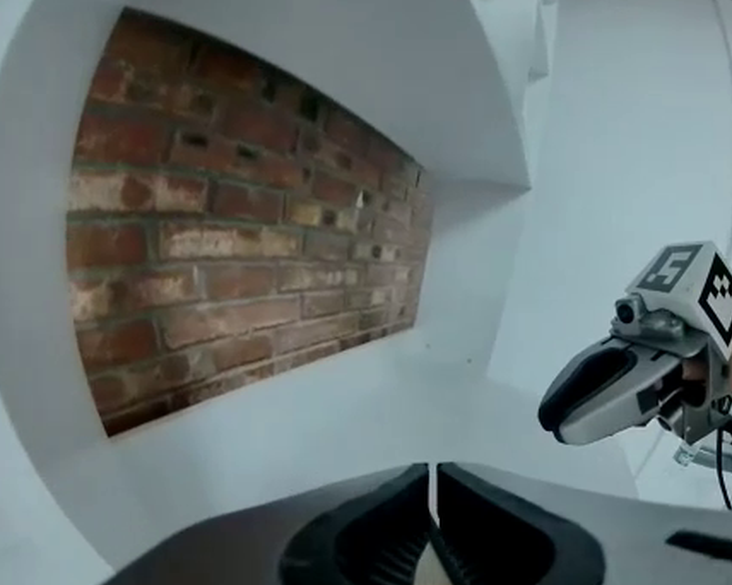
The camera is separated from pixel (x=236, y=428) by 332 millimeters.
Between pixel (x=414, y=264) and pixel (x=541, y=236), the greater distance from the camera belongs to pixel (x=414, y=264).
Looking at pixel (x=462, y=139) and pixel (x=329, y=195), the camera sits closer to pixel (x=462, y=139).
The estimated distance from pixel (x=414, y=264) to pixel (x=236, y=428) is 686 millimeters.
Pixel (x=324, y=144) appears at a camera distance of 470 millimeters.
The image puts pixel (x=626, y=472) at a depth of 240 millimeters.
